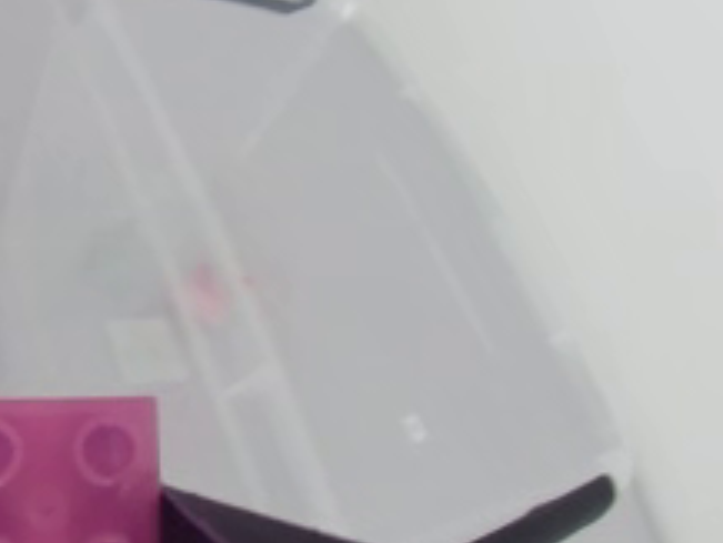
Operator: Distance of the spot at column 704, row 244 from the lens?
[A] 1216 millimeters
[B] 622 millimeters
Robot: [B] 622 millimeters
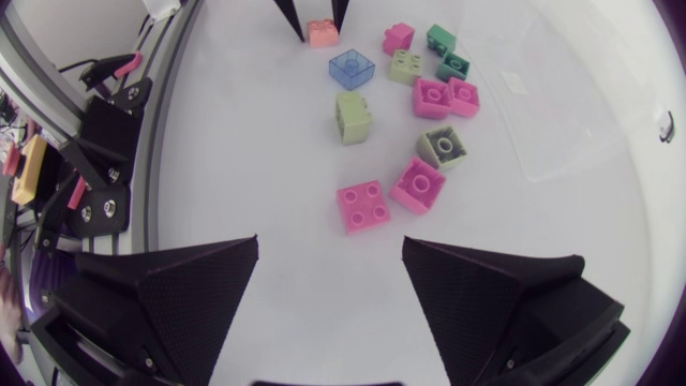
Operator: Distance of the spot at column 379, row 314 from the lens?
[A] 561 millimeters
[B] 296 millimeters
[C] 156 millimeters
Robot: [C] 156 millimeters
